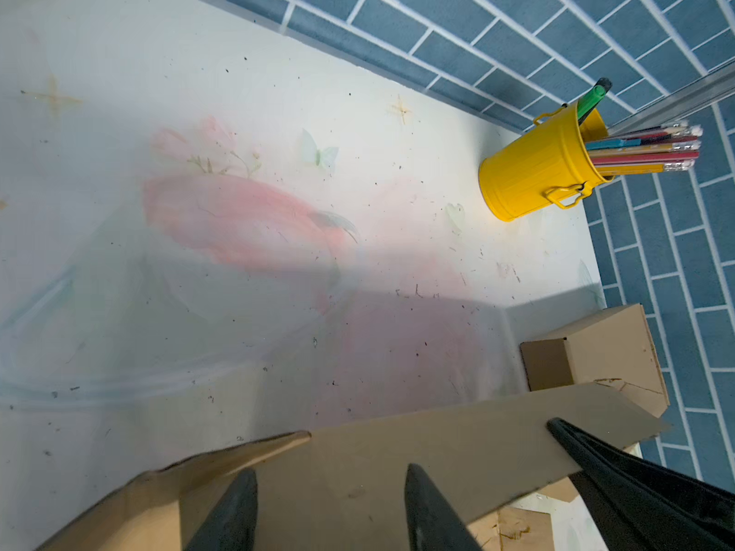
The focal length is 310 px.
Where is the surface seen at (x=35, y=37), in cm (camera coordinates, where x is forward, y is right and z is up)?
(19.1, -22.0, 14.8)

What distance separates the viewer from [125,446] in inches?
6.49

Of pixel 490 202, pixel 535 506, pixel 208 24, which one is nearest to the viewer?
pixel 208 24

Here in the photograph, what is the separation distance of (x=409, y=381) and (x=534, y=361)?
203 millimetres

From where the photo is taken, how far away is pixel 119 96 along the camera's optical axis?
0.213 m

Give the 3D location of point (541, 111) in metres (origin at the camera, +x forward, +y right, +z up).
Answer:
(0.594, 0.289, 0.256)

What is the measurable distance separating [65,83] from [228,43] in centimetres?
13.4

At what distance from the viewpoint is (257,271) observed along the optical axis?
24.3 centimetres

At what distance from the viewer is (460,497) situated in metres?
0.123

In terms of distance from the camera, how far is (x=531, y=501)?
37.8cm

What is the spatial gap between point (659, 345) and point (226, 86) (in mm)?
800

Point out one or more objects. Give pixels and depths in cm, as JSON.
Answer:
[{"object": "yellow metal pen cup", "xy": [529, 176], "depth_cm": 42.1}]

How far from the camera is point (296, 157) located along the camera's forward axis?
293 mm

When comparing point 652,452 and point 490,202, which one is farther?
point 652,452

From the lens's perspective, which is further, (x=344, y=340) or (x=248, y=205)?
(x=344, y=340)

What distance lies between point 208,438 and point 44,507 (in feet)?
0.287

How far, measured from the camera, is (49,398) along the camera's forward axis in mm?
150

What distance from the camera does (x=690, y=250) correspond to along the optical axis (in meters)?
0.618
